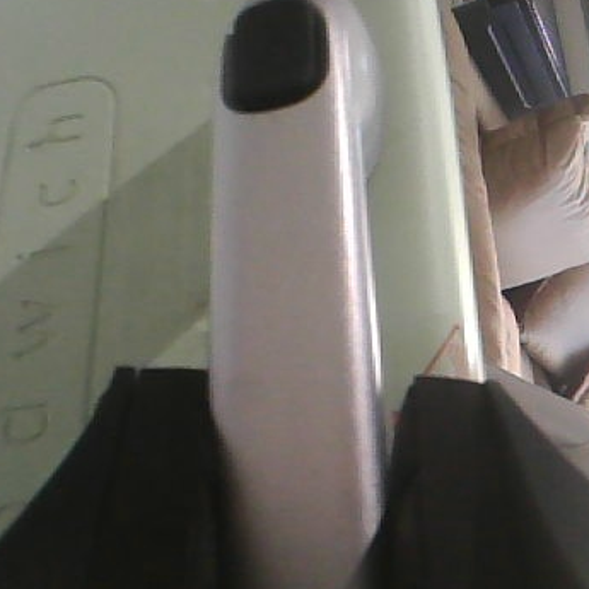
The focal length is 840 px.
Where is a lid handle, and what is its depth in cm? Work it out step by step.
Location: (289, 294)
Opposite edges: (211, 334), (377, 329)
Apparent span = sqrt((377 - 211)^2 + (334 - 329)^2) = 166 px
Real span: about 2.0 cm
Distance from the camera = focal length * real span / apparent span = 840 * 2.0 / 166 = 10.1 cm
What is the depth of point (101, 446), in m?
0.093
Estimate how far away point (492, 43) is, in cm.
205.0
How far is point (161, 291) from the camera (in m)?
0.148
